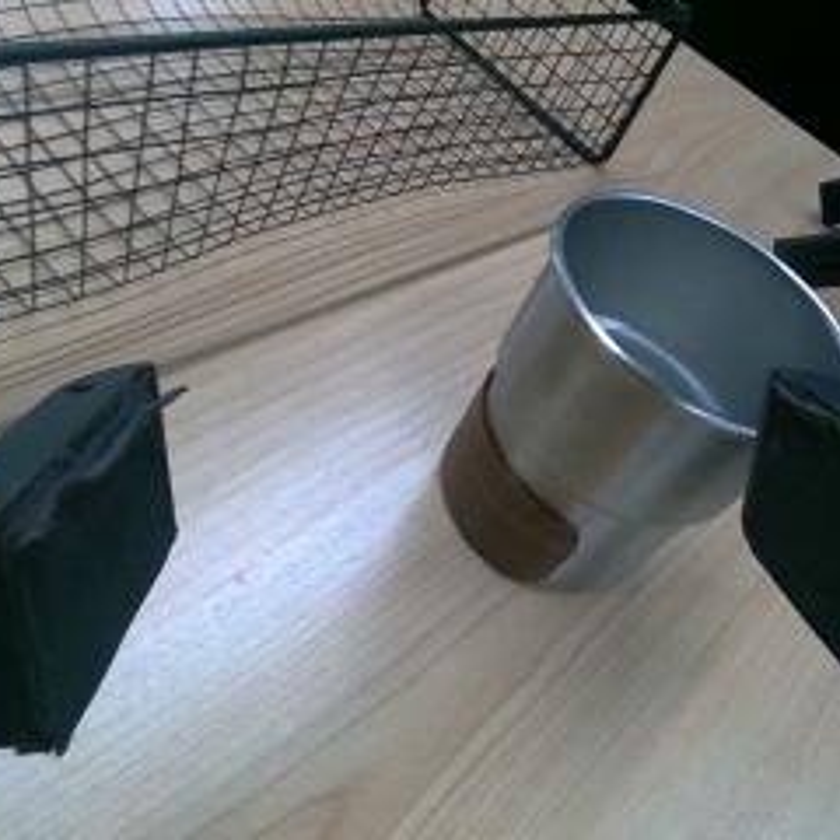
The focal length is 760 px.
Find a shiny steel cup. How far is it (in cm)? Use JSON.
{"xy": [600, 446], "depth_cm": 16.4}
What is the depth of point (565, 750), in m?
0.19
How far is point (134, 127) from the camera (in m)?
0.28
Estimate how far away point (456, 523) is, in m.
0.21
